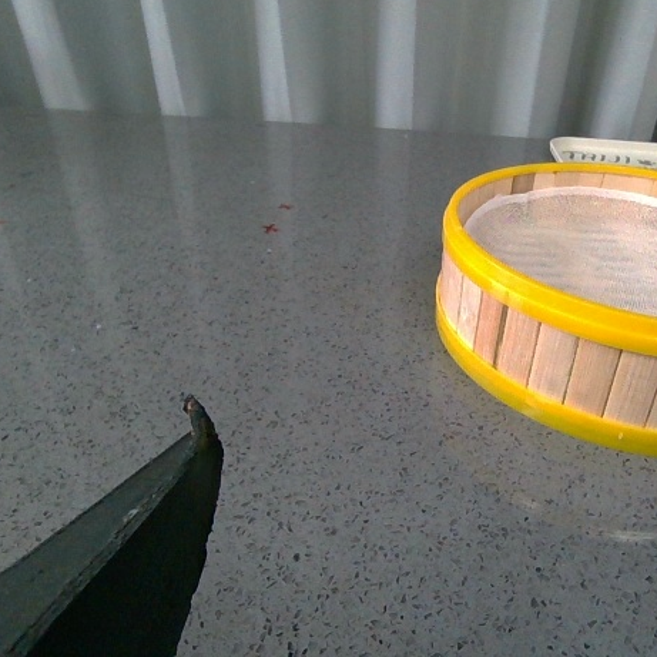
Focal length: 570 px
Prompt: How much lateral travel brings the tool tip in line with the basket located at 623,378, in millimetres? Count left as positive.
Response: -82

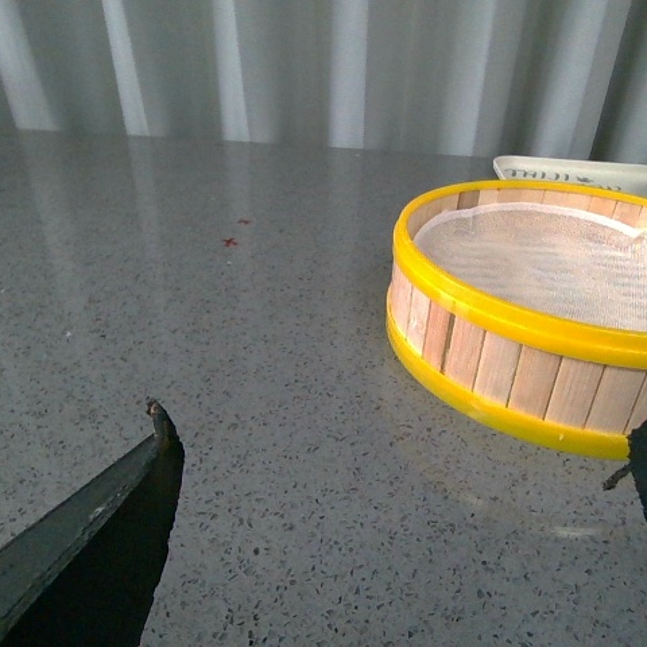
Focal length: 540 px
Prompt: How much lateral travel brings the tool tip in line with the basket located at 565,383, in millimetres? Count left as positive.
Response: -83

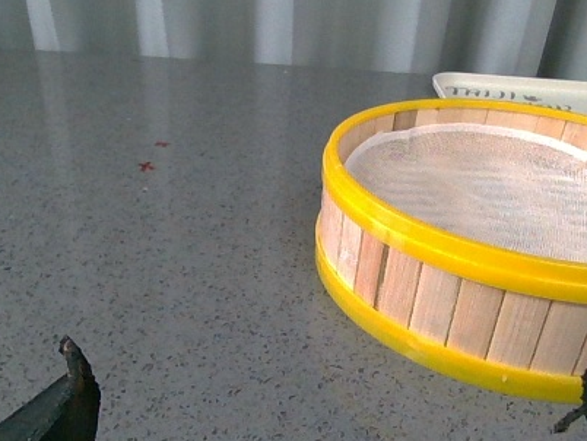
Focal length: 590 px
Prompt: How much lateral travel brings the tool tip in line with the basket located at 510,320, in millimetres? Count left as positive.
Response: -82

